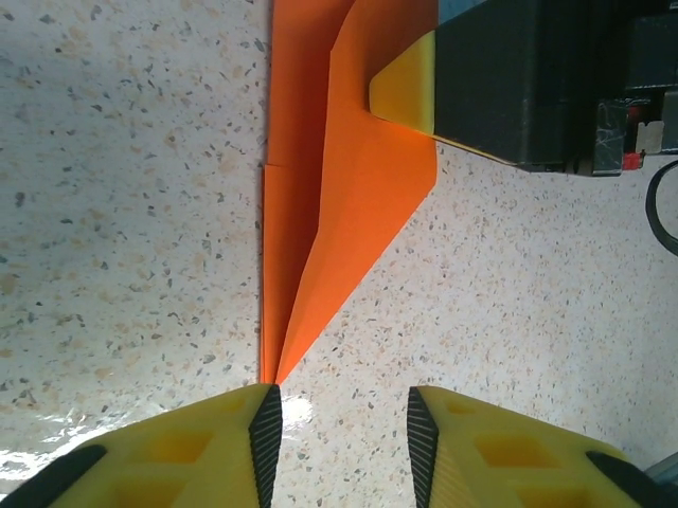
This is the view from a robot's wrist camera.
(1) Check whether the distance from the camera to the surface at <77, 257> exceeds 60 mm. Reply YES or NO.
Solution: YES
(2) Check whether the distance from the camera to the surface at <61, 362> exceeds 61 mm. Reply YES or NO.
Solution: YES
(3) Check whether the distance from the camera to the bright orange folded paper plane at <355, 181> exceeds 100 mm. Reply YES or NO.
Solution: YES
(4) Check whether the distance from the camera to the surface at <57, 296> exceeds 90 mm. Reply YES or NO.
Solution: YES
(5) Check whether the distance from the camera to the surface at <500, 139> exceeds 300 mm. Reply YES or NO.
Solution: NO
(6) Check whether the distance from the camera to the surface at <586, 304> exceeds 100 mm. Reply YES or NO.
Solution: YES
